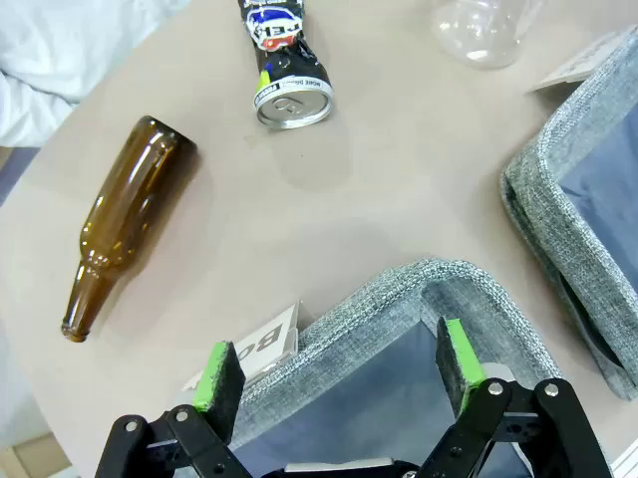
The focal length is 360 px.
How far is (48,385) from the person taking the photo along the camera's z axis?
0.286 metres

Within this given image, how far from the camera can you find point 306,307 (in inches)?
9.85

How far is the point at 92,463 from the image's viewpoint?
0.269 meters

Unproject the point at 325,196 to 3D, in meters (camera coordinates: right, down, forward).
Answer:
(0.004, -0.034, 0.256)

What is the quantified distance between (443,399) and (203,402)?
0.614 feet

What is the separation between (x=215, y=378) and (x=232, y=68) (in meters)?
0.264

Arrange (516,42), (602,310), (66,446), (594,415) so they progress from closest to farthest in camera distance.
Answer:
(602,310)
(594,415)
(516,42)
(66,446)

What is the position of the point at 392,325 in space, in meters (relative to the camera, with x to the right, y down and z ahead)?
(0.048, 0.054, 0.232)

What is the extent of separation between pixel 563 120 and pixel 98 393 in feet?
1.363

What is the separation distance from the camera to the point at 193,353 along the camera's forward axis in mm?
261

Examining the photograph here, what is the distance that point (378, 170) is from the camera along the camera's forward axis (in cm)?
25.2

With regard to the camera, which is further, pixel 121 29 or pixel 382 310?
pixel 121 29

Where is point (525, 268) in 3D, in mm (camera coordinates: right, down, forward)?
(147, 17, 228)

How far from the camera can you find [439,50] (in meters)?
0.253

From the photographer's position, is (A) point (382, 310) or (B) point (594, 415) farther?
(B) point (594, 415)

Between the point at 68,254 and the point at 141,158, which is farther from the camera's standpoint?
the point at 68,254

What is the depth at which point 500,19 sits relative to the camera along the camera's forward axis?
247 mm

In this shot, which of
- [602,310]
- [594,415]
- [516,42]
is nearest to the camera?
[602,310]

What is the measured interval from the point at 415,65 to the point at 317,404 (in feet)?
0.878

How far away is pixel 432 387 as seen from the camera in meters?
0.228

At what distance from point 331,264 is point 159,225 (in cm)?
14.5

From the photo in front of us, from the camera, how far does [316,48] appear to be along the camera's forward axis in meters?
0.270

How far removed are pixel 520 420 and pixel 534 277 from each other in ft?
0.571
